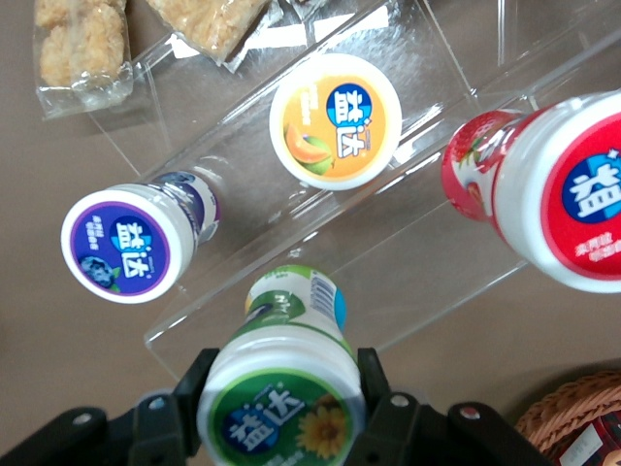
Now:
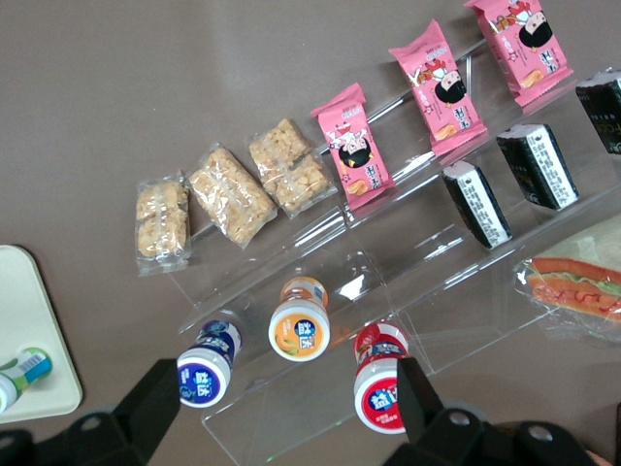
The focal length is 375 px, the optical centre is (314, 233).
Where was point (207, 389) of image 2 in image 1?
[143, 263]
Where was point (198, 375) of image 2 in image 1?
[122, 229]
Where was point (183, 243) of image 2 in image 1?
[119, 63]
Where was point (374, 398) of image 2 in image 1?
[580, 183]
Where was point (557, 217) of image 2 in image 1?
out of view
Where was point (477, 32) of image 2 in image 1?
out of view
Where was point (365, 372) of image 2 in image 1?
[538, 129]
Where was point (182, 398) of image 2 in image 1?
[94, 284]
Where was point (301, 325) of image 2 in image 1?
[341, 99]
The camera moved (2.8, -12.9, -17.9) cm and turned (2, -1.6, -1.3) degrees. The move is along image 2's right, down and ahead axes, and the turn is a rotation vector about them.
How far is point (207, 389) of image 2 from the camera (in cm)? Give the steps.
Same point in image 1: (143, 263)
Lens distortion: small
Without the rotation = (143, 263) rotated by (-2, 1.6, 1.3) degrees = (154, 272)
Disparity in y = 272 − 389 = -117 px
Pixels from centre = 272 − 233 = 39 px
Depth = (focal length × move down − pixels from centre × move ahead) / disparity = (375 × (-12.9) − 39 × (-17.9)) / (-117) = (-4837.5 − (-698.1)) / (-117) = -4139.4 / (-117) = 35.4 cm
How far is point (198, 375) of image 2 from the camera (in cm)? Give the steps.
Same point in image 1: (122, 229)
Lens distortion: small
Without the rotation = (122, 229) rotated by (-2, 1.6, 1.3) degrees = (135, 238)
Disparity in y = 238 − 375 = -137 px
Pixels from centre = 238 − 233 = 5 px
Depth = (focal length × move down − pixels from centre × move ahead) / disparity = (375 × (-12.9) − 5 × (-17.9)) / (-137) = (-4837.5 − (-89.5)) / (-137) = -4748 / (-137) = 34.7 cm
